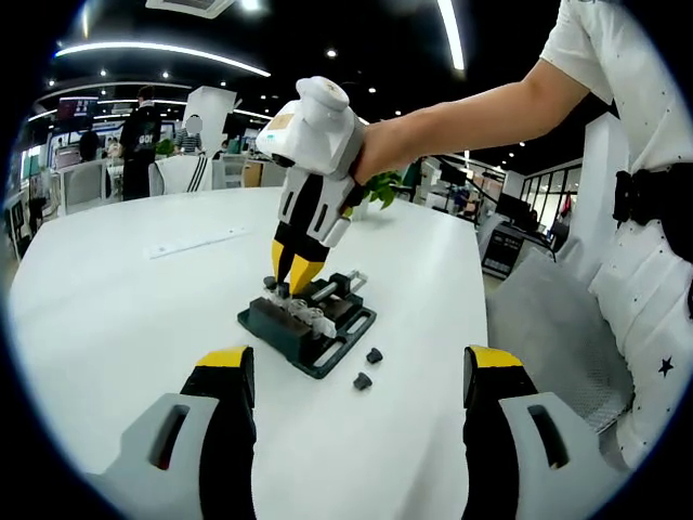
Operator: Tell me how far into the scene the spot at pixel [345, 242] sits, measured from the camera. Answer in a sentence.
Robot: Looking through the camera, the spot at pixel [345, 242] is about 63.9 cm away.
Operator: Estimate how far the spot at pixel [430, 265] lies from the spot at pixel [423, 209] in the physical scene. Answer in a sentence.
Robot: The estimated distance from the spot at pixel [430, 265] to the spot at pixel [423, 209] is 121.2 cm.
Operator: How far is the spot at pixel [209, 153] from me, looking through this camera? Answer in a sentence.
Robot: The spot at pixel [209, 153] lies at roughly 409.1 cm from the camera.
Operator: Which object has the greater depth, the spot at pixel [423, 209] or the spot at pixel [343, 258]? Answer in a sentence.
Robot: Of the spot at pixel [423, 209] and the spot at pixel [343, 258], the camera is farther from the spot at pixel [423, 209].
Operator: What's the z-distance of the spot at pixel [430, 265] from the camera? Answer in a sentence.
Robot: In camera coordinates, the spot at pixel [430, 265] has a depth of 60.0 cm.
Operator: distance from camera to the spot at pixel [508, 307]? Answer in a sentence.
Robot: The image puts the spot at pixel [508, 307] at a depth of 36.3 cm.
